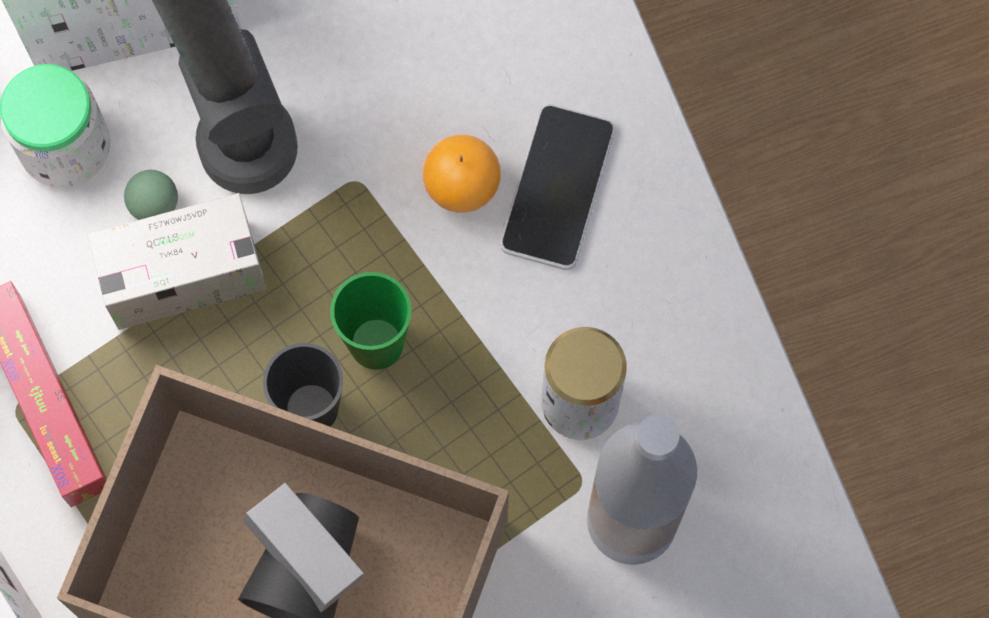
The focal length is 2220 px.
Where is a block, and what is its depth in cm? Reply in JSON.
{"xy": [303, 546], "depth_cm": 176.6}
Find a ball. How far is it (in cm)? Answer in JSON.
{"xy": [150, 194], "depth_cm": 189.8}
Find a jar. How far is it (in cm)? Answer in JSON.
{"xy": [54, 125], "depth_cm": 186.1}
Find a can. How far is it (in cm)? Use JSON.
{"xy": [582, 382], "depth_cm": 177.1}
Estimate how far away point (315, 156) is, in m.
1.957
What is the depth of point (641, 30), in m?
1.993
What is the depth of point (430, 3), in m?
2.000
